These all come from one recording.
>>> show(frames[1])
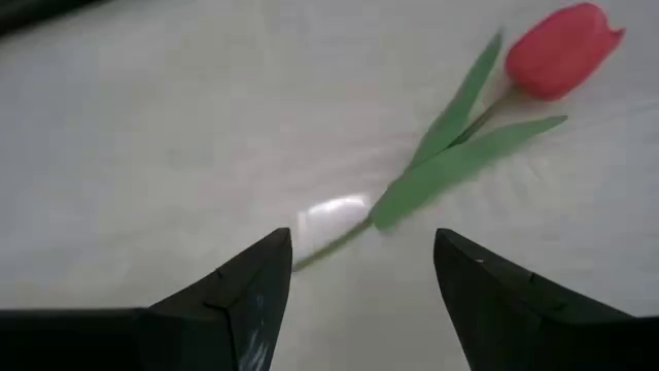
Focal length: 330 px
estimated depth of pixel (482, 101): 7 inches
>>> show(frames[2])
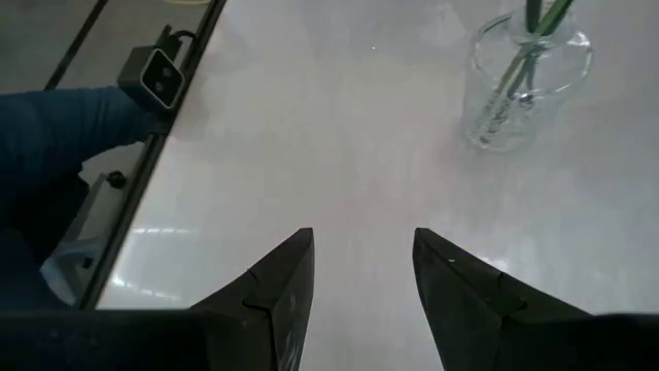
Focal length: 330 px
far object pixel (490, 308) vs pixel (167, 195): pixel (167, 195)
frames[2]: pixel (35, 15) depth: 77 inches
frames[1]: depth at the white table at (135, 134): 9 inches
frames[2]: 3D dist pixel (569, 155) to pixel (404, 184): 5 inches
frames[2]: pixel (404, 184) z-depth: 10 inches
